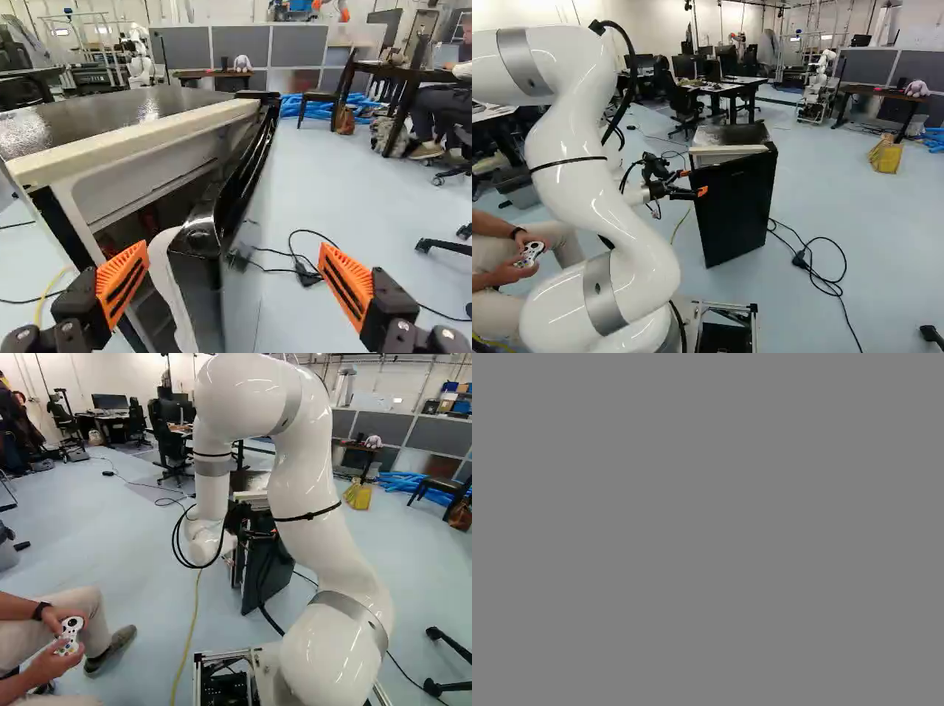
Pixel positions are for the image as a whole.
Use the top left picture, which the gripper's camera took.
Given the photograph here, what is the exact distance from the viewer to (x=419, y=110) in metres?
1.938

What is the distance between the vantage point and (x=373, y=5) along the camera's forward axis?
617.2 centimetres

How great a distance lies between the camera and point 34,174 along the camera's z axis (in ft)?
0.685

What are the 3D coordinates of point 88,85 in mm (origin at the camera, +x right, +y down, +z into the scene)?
(-3152, -1929, 4739)

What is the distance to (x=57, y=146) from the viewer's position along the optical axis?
262 mm

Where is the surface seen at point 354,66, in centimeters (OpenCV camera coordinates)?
(143.5, -131.9, 277.9)

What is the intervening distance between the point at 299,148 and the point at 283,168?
56.6cm

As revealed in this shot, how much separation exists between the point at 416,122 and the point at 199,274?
2510mm

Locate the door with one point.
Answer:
(207, 314)

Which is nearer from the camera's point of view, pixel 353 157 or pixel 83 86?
pixel 353 157

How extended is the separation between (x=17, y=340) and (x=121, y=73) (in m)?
5.571

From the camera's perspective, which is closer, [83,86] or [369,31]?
[369,31]

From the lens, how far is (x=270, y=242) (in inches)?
47.26

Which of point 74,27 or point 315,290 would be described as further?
point 74,27

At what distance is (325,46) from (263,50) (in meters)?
0.986

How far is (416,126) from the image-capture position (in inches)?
78.49

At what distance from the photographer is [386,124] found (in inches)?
88.24

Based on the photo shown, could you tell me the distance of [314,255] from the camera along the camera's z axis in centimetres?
111.9
